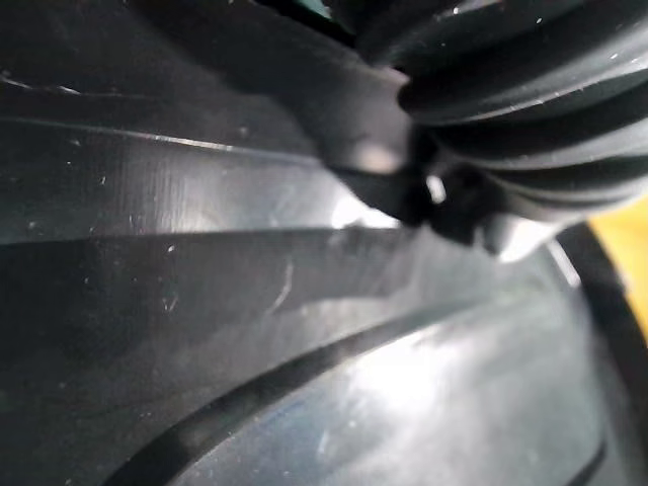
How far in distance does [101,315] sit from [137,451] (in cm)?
3.0

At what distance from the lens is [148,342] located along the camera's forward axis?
6.9cm

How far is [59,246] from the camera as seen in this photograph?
0.063 metres

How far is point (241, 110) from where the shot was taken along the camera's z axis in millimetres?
78

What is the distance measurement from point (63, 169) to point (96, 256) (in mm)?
19

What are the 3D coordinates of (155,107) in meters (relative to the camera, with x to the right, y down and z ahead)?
(-0.040, -0.033, 0.070)

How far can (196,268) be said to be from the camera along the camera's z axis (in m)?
0.076

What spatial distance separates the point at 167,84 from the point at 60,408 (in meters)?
0.071

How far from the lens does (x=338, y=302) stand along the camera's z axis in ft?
0.303

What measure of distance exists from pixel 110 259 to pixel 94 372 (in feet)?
0.078

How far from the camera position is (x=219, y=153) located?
0.079 m

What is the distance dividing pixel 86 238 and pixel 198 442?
0.051 m

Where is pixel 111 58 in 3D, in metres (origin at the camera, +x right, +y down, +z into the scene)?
(-0.045, -0.040, 0.062)

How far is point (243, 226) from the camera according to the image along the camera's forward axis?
0.082m

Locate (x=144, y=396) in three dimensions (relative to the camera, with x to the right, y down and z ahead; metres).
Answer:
(-0.041, 0.032, 0.068)

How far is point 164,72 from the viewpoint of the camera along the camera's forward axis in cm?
6.8

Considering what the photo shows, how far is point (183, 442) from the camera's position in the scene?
2.64 inches

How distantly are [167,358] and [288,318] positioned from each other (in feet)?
0.099
